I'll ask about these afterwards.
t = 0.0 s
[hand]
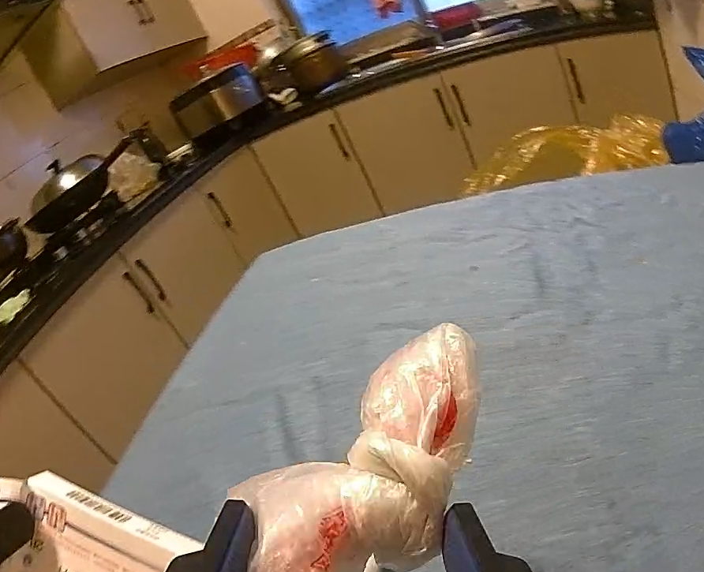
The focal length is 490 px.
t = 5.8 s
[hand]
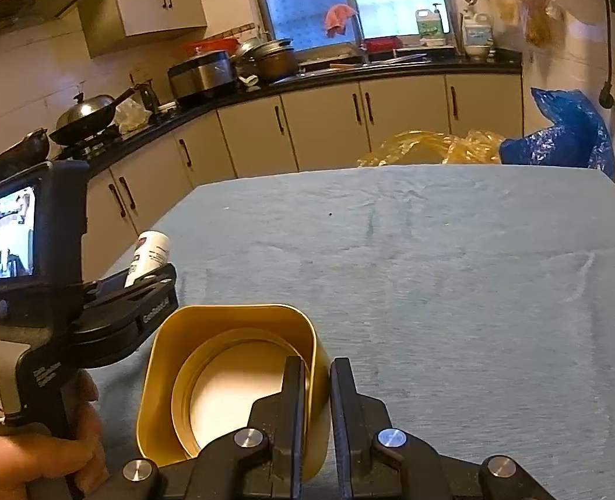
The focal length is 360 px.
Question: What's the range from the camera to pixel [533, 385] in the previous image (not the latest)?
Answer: About 10.4 in.

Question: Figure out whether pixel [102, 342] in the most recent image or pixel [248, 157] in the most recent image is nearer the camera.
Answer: The closer one is pixel [102, 342] in the most recent image.

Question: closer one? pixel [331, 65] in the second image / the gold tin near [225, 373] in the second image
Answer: The closer one is the gold tin near [225, 373] in the second image.

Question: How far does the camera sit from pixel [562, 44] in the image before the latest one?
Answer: About 48.1 in.

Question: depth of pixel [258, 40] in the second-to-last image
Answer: The camera is 77.5 in from pixel [258, 40] in the second-to-last image.

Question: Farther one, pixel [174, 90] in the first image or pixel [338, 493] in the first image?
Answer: Farther: pixel [174, 90] in the first image

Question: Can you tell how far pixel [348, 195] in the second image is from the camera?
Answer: The camera is 18.5 in from pixel [348, 195] in the second image.

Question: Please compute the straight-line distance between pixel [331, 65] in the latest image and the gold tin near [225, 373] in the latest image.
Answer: It comes to 71.4 in.

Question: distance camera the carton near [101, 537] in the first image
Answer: 6.4 in, roughly.

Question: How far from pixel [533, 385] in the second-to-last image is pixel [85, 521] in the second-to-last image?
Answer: Close to 9.6 in.

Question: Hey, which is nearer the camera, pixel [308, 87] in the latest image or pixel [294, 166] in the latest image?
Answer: Pixel [308, 87] in the latest image is closer to the camera.

